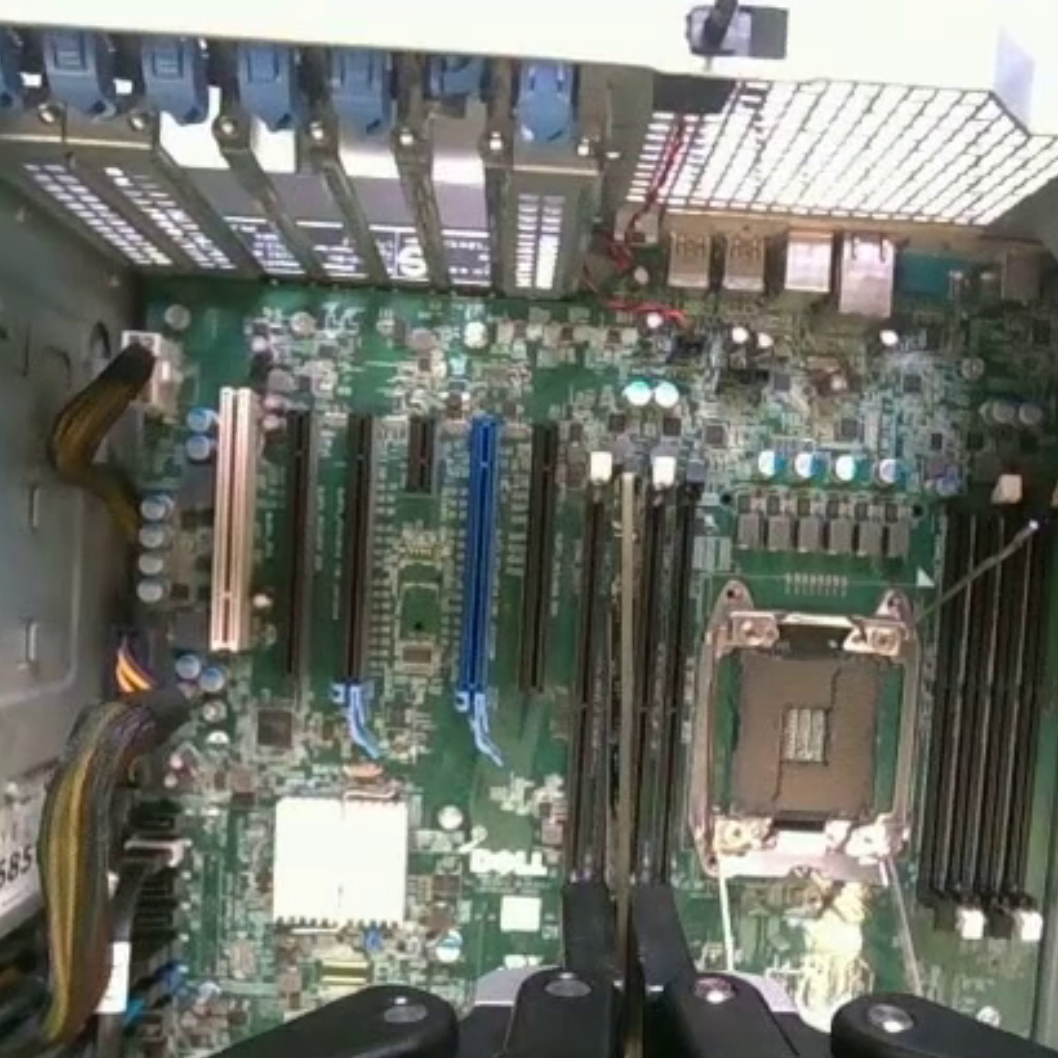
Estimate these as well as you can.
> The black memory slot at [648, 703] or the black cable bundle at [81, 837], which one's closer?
Going with the black cable bundle.
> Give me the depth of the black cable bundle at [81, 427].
I'd say 26.9 centimeters.
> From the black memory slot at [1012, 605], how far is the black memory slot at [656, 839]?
I'd say 14.6 centimeters.
